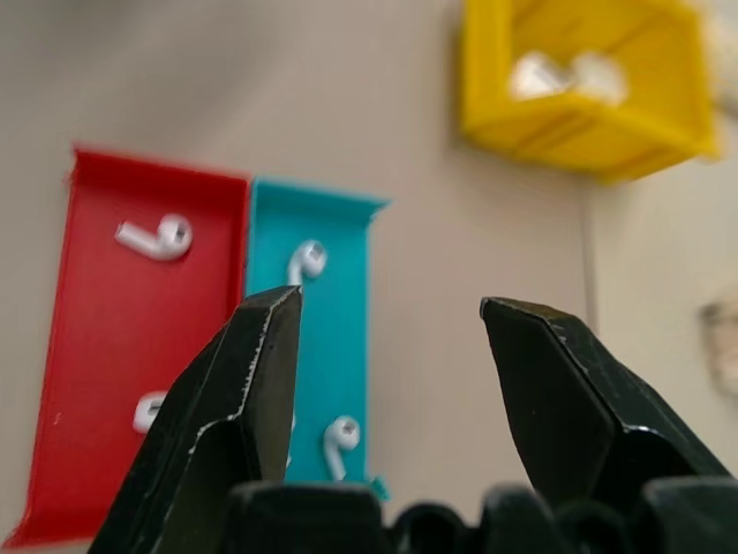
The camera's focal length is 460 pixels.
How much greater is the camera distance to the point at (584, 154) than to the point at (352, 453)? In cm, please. 9.2
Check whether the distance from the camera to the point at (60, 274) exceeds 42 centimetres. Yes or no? No.
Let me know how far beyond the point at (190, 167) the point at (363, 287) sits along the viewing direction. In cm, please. 4.2
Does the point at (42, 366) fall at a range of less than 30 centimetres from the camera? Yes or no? Yes.
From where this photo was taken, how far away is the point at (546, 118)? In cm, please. 26.9
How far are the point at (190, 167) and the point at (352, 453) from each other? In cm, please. 15.3
